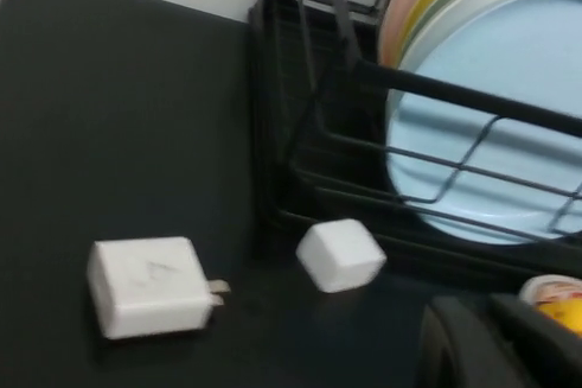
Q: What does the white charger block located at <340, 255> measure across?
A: Around 4.7 cm across.
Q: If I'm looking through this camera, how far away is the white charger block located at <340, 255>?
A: Its depth is about 43.7 cm.
